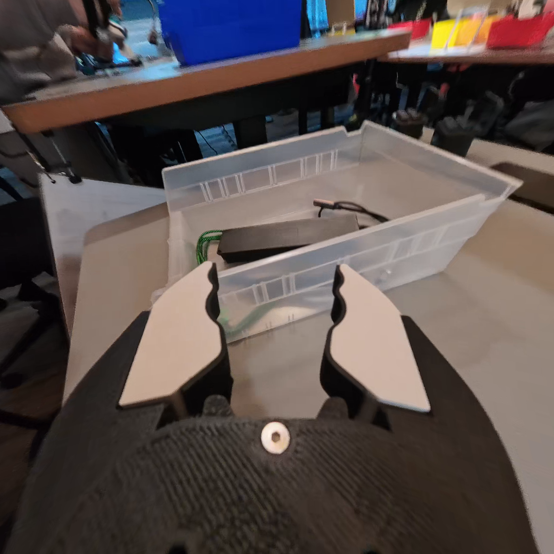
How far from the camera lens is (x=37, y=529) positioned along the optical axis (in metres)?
0.04

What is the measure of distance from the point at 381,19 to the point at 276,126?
1.33 m

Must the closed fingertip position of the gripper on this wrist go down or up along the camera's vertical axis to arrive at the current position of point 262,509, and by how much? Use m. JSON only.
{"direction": "down", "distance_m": 0.048}

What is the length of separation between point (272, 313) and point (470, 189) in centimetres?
21.6

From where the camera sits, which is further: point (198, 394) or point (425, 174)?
point (425, 174)

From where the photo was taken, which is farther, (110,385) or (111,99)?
(111,99)

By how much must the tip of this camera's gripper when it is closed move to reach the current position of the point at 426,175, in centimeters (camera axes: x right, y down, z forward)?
(16.3, -10.3, 10.7)

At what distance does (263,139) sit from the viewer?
0.55 metres

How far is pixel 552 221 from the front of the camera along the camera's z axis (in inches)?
11.50

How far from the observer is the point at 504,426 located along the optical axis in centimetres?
16.1

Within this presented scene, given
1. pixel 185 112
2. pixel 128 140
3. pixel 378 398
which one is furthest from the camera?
pixel 128 140

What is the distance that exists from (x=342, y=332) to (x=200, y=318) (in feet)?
0.17

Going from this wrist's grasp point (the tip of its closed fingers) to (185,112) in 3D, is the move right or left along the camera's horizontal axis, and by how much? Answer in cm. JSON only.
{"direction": "left", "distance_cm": 16.2}

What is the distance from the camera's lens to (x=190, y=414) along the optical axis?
68 mm

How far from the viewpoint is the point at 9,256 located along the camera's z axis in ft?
2.36

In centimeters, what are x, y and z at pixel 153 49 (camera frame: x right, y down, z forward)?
(-45.4, -83.4, 85.1)

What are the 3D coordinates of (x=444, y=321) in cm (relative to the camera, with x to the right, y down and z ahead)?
(15.7, 4.2, 21.8)

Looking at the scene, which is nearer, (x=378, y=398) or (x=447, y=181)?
(x=378, y=398)

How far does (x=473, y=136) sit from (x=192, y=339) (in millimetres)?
530

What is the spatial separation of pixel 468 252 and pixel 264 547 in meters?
0.34

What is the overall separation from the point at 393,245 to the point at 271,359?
144mm

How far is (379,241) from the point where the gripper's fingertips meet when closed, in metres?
0.09

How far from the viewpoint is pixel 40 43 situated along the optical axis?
0.50 metres

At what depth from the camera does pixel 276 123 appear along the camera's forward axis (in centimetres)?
305.1

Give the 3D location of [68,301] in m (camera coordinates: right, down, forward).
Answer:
(-0.420, 0.050, 0.468)

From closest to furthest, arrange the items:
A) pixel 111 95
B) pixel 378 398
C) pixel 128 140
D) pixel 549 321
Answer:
pixel 378 398, pixel 549 321, pixel 111 95, pixel 128 140

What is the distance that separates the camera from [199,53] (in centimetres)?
48.3
